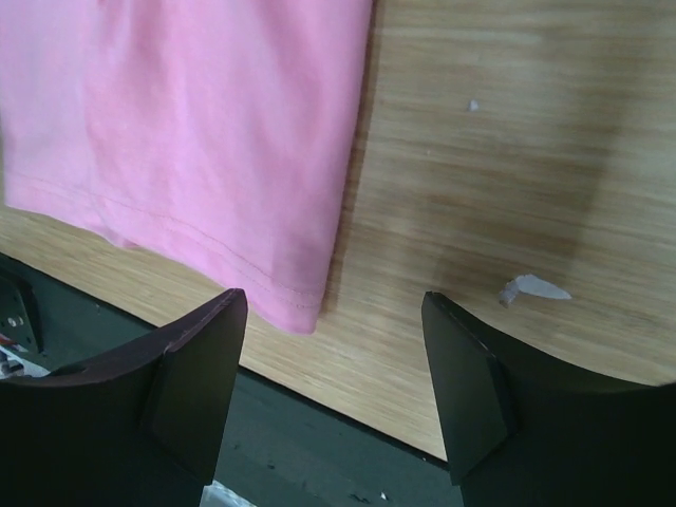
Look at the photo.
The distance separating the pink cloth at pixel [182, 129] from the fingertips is 4.2 inches.
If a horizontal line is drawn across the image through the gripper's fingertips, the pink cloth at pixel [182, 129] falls above it.
